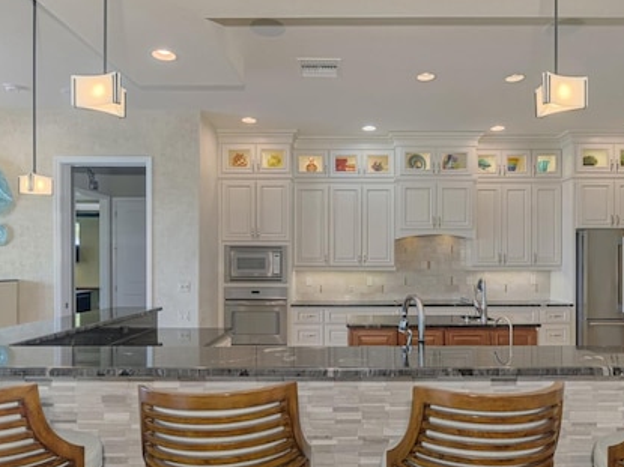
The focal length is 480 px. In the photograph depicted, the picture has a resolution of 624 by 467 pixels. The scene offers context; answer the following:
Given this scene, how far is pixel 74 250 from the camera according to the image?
4985 mm

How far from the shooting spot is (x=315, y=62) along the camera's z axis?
3527 millimetres

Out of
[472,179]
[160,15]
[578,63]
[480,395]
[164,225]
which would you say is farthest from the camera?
[472,179]

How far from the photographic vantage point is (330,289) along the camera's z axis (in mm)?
5965

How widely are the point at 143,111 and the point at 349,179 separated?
2326mm

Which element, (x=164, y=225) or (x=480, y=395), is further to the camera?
(x=164, y=225)

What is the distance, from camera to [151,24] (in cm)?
264

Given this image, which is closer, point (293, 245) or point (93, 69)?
point (93, 69)

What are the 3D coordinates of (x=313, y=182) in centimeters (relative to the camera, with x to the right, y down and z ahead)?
(3, -59, 572)

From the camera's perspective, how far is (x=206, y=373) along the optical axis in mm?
1605

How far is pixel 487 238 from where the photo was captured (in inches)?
222

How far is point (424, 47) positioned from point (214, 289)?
329 centimetres

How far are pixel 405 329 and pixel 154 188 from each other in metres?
3.42

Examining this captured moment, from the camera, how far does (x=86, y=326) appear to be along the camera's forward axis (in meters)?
2.94

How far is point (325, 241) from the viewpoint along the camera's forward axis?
18.6 feet

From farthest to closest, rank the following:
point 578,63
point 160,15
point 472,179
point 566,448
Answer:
point 472,179, point 578,63, point 160,15, point 566,448

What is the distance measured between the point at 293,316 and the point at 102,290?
11.2 feet

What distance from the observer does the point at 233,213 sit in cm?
554

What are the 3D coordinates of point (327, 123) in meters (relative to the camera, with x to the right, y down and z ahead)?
(0.17, -1.16, 5.20)

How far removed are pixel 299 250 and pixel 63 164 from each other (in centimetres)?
257

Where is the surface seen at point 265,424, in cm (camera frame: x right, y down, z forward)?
(-13, 54, 133)

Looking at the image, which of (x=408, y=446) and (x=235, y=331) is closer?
(x=408, y=446)

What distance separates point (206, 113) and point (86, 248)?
3945mm
